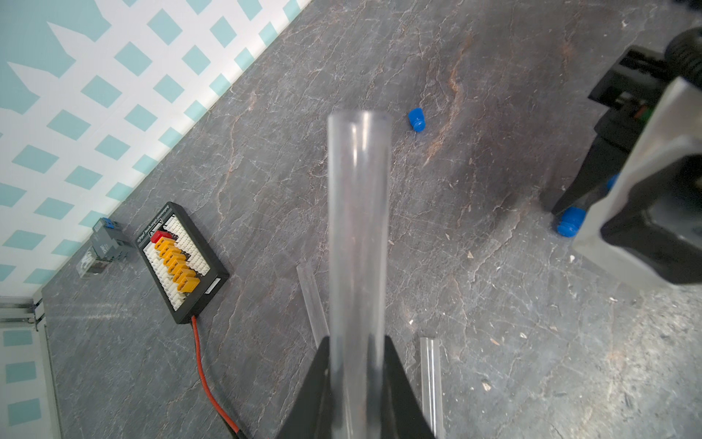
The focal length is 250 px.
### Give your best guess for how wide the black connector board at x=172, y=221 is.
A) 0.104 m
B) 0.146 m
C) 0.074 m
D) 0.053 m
C

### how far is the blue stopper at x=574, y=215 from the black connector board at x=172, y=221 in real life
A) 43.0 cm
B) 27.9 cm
A

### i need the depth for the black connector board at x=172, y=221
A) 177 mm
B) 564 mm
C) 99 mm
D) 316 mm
D

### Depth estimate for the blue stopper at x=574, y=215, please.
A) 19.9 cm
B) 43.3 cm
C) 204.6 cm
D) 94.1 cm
A

